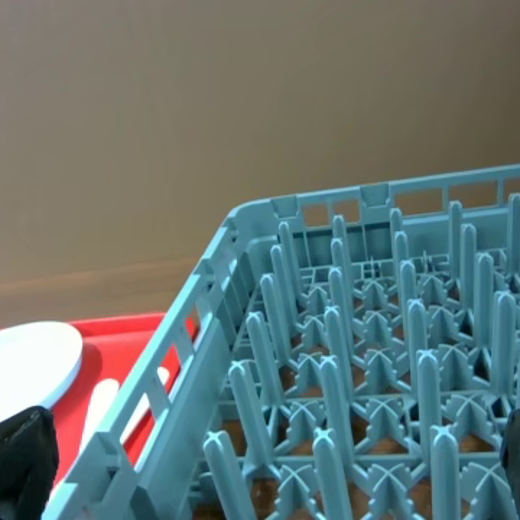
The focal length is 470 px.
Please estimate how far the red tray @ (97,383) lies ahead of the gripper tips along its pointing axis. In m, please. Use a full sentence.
Moving straight along its axis, the tool tip reaches the level of the red tray @ (97,383) after 0.269 meters.
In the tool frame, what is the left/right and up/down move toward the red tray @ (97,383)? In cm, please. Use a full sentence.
The sideways and vertical offset from the gripper's axis to the red tray @ (97,383) is 16.9 centimeters to the left and 21.1 centimeters down.
